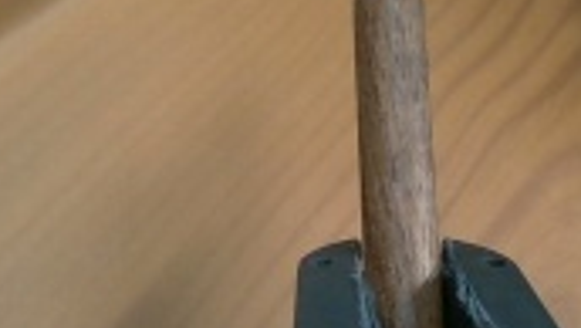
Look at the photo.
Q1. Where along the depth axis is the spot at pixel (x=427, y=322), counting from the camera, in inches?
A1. about 3.5 in

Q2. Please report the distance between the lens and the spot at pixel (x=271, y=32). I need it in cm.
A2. about 19.2 cm

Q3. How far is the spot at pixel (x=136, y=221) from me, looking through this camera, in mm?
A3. about 146 mm

